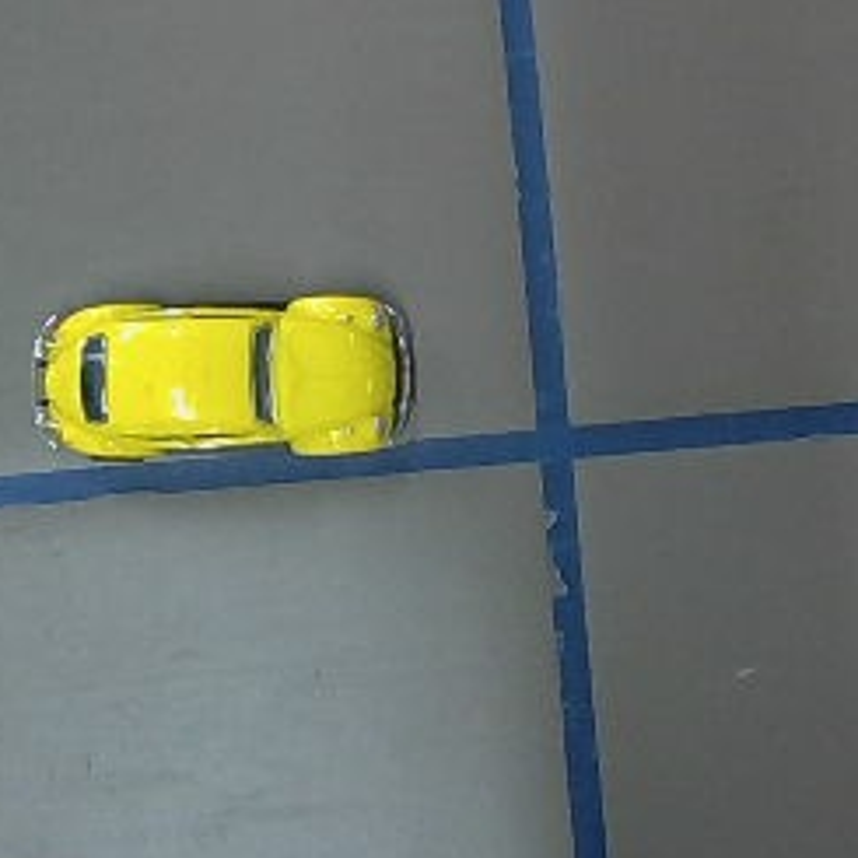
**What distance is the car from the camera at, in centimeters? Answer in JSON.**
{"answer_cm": 47}

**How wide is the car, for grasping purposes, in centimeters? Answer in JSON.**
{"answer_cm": 4}

